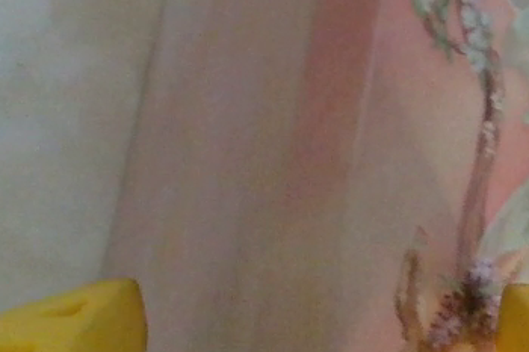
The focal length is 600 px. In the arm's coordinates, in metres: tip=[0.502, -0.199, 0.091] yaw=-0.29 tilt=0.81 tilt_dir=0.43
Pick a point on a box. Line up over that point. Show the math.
Box: at (342, 121)
Going straight down, the gripper lands at: (321, 312)
Error right in the image ≈ -0.007 m, after correcting for the viewing angle (in raw pixels, the point is right of the landing spot)
Error up in the image ≈ 0.029 m
Image right, in the arm's axes = (cos(yaw), sin(yaw)) = (cos(-0.29), sin(-0.29)) = (0.958, -0.286)
Image up, in the arm's axes = (-sin(yaw), cos(yaw)) = (0.286, 0.958)
Move = error right · image right + error up · image up = -0.007 · (0.958, -0.286) + 0.029 · (0.286, 0.958) = (0.002, 0.030) m
New position = tip + move = (0.502, -0.199) + (0.002, 0.030) = (0.504, -0.169) m
Distance to move = √(0.002² + 0.030²) = 0.030 m
Already lined up (within 0.02 m)? 0.030 ≥ 0.02, so no
